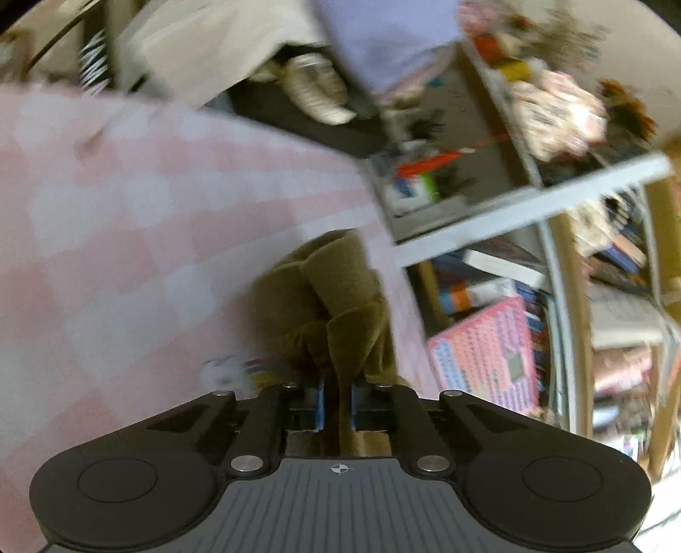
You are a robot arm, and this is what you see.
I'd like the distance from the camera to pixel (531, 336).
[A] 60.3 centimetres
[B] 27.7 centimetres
A
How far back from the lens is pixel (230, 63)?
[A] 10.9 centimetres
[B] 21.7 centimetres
B
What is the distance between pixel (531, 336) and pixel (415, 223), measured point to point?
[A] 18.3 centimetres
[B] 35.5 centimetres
B
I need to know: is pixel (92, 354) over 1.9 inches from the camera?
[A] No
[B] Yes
B
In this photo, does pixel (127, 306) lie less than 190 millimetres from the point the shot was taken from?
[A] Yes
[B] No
A
